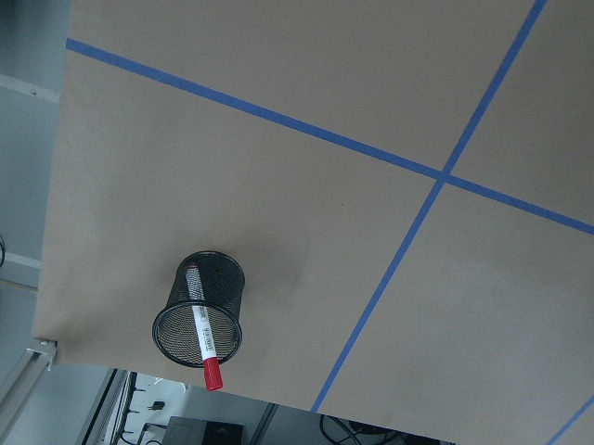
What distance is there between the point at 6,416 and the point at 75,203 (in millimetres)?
243

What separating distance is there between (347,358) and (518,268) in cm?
25.1

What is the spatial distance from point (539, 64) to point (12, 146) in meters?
1.430

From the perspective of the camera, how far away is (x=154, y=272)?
52.0cm

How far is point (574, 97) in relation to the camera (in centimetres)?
43.5

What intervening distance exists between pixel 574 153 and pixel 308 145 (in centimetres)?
28.8

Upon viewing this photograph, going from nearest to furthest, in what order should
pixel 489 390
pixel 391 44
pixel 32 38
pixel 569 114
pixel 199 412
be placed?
pixel 391 44
pixel 569 114
pixel 489 390
pixel 32 38
pixel 199 412

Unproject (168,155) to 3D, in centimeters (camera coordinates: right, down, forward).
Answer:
(-13.5, -7.3, 45.2)

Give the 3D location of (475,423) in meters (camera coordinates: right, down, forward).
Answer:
(0.277, 0.309, 0.667)

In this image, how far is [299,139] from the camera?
449mm

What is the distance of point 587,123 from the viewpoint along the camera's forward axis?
44.8 cm

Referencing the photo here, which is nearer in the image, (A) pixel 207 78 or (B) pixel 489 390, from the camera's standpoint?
(A) pixel 207 78

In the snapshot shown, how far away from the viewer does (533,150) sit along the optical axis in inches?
18.14

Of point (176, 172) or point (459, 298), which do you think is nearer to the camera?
point (176, 172)

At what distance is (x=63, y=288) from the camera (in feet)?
1.730

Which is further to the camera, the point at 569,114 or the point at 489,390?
the point at 489,390

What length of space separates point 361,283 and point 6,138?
1276 millimetres

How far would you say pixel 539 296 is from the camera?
553mm

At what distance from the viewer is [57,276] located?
1.703ft

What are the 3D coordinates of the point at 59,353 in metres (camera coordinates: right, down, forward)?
(-0.315, 0.172, 0.570)

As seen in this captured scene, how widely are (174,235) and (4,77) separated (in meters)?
1.099

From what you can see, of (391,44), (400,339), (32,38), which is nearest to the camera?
(391,44)

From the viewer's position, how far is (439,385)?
2.050 feet
